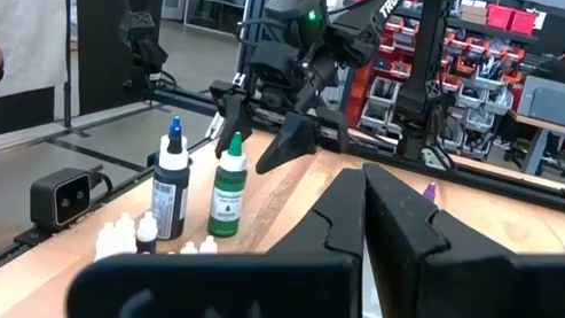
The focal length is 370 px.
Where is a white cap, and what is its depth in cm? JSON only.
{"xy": [208, 242], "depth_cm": 33.9}
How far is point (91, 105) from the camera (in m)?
2.674
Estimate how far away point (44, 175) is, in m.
1.890
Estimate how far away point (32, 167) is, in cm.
194.0
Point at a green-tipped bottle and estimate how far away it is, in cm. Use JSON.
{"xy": [226, 204], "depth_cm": 40.9}
